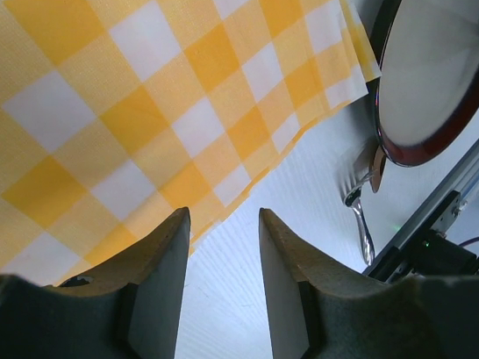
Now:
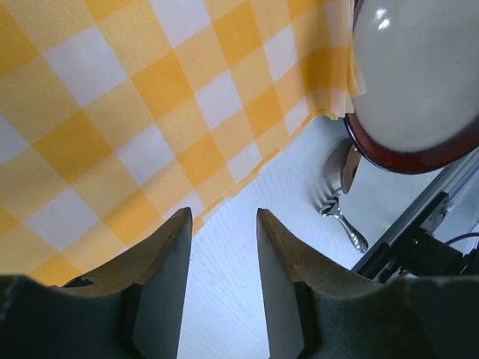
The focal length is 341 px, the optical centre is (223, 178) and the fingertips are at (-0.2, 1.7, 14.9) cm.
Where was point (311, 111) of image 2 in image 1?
[303, 125]
